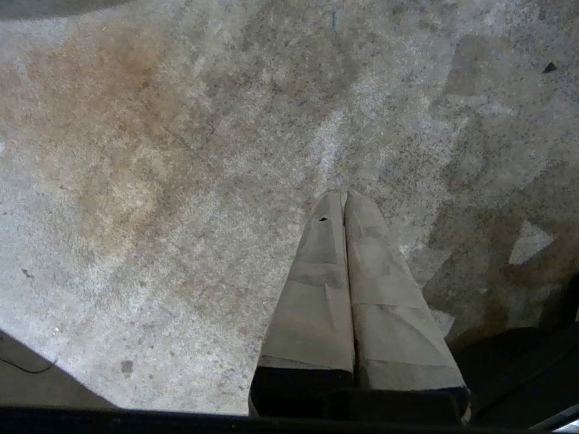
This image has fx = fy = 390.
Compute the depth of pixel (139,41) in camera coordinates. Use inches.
Around 18.5 in.
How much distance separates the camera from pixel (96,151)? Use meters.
Around 0.506 m.
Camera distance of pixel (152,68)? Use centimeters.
Around 47.4 cm.
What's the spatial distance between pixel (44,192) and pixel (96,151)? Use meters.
Around 0.096 m.
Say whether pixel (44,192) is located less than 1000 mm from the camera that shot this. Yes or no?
Yes.
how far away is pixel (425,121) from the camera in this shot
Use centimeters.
Around 45.7 cm.
